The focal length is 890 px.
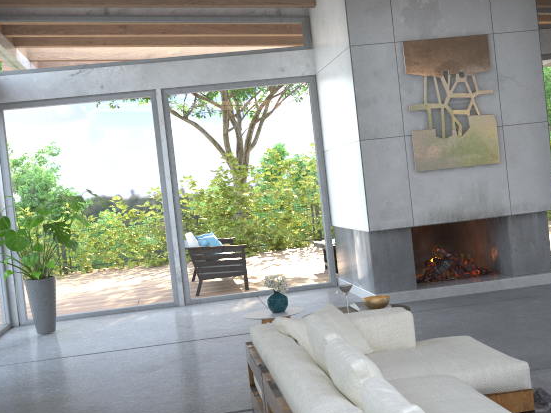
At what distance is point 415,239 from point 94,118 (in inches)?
169

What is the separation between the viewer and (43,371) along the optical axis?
7468 mm

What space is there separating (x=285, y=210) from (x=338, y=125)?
1.58m

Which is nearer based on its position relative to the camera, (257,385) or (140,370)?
(257,385)

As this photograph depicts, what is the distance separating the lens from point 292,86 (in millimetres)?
11162

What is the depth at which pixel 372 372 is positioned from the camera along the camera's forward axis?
10.6 feet

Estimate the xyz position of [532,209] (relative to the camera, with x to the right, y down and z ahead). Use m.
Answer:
(2.71, 0.03, 9.31)

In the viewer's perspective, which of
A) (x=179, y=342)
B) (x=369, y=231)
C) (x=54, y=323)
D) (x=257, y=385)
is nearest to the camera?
(x=257, y=385)

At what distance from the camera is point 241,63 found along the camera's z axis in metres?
11.0

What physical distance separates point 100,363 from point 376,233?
323cm

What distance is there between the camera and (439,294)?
30.2ft

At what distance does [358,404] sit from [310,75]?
27.0ft

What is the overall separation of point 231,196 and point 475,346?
636 cm

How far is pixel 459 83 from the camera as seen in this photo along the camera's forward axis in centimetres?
917

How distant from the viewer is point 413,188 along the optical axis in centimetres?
915

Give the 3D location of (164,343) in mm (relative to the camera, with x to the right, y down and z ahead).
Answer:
(-1026, 1268, 8223)

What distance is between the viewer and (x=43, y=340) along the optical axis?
928 centimetres

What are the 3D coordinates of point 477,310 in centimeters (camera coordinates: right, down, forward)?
(186, 96, 813)

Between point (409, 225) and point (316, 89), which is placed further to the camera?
point (316, 89)

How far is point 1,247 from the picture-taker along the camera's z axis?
1063 cm

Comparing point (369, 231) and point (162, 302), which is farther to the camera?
point (162, 302)

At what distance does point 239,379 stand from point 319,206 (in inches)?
202

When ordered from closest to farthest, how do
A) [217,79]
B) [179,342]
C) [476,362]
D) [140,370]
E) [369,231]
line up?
[476,362]
[140,370]
[179,342]
[369,231]
[217,79]
